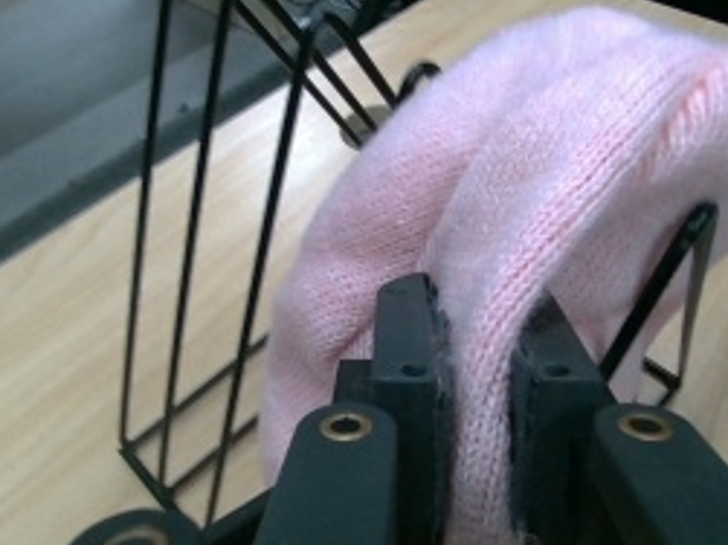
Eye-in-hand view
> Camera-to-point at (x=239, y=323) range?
12.4 in
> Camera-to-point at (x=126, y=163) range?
52.5 in
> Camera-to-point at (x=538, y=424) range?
3.0 in
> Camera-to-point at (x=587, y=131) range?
3.4 in
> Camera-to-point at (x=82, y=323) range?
12.7 in
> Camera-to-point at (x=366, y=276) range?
5.0 in
